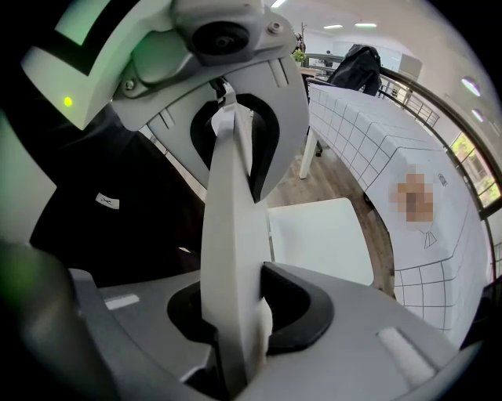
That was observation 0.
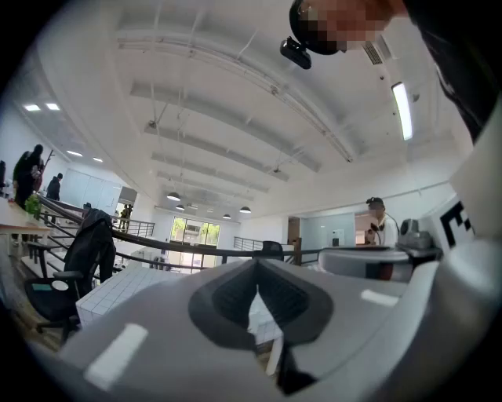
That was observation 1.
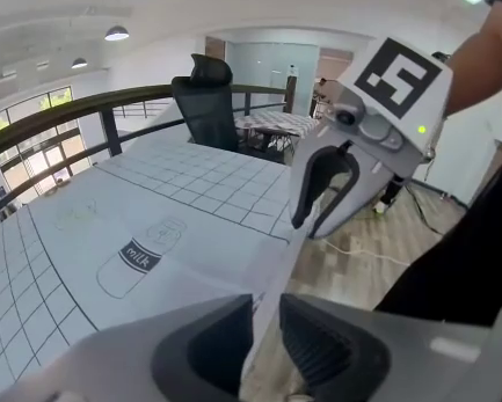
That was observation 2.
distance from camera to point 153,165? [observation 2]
roughly 57.6 centimetres

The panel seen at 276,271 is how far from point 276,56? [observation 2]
roughly 510.2 centimetres

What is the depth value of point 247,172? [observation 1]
roughly 470.0 centimetres

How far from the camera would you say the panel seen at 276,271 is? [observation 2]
roughly 26.6 centimetres

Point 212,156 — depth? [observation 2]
roughly 65.7 centimetres

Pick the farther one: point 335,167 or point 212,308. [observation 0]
point 335,167

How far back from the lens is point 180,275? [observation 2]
roughly 25.2 centimetres

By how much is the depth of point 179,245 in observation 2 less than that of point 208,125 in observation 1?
240.3 centimetres

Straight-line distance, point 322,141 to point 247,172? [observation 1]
roughly 293.4 centimetres

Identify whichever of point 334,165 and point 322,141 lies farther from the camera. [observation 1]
point 334,165

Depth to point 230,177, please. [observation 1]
roughly 502.0 centimetres

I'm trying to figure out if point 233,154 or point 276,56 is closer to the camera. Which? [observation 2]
point 233,154

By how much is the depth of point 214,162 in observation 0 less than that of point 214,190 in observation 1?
566.6 centimetres

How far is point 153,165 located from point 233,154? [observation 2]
roughly 29.7 centimetres

